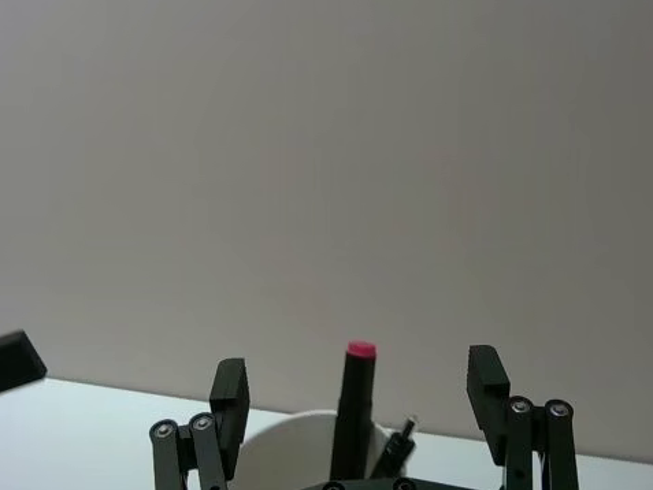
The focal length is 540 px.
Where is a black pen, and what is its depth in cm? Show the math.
Location: (355, 411)
Opposite edges: (337, 410), (371, 413)
Apparent size = sqrt((371 - 337)**2 + (413 - 410)**2) = 34 px
True size ~ 1.6 cm
Distance from the camera = focal length * true size / apparent size = 540 * 1.6 / 34 = 25.4 cm
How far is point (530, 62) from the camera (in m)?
0.302
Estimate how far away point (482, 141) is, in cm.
32.7
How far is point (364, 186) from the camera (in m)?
0.366
